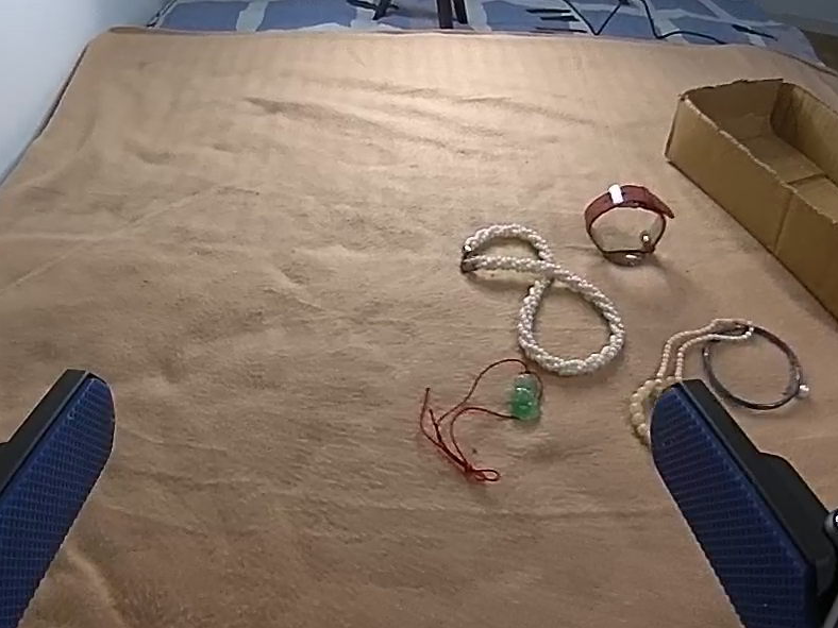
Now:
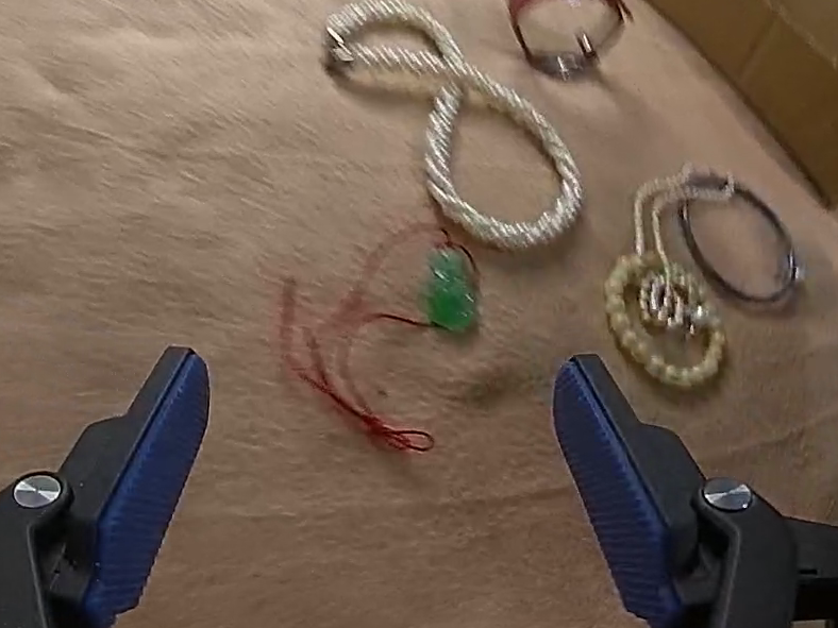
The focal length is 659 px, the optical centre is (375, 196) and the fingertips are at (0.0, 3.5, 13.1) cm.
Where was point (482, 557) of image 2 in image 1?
[523, 547]
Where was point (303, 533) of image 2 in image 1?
[415, 520]
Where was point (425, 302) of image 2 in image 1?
[507, 405]
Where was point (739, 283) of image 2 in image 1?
[746, 396]
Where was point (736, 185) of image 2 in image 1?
[756, 329]
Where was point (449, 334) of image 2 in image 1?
[520, 422]
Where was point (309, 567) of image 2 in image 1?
[416, 539]
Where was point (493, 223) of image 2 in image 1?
[557, 360]
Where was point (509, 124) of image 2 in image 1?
[580, 300]
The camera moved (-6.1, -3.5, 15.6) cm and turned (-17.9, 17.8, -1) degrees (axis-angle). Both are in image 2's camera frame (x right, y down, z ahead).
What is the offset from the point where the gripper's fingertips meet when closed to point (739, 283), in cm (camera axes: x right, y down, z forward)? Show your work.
Same point in image 1: (746, 396)
Lens distortion: too large to triangulate
Estimated depth: about 27.1 cm
Right of the camera: about 16.9 cm
Down from the camera: about 4.0 cm
From the fingertips = (right, down, depth) - fingertips = (16.9, 4.0, 27.1) - (0.0, 3.5, 13.1) = (16.9, 0.5, 14.0) cm
If I closed now, would that point be between the fingertips? no
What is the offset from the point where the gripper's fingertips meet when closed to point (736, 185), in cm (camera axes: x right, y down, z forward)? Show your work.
Same point in image 1: (756, 329)
Lens distortion: too large to triangulate
Estimated depth: about 30.6 cm
Right of the camera: about 18.7 cm
Down from the camera: about -0.6 cm
From the fingertips = (right, down, depth) - fingertips = (18.7, -0.6, 30.6) - (0.0, 3.5, 13.1) = (18.7, -4.1, 17.5) cm
If I closed now, would that point be between the fingertips? no
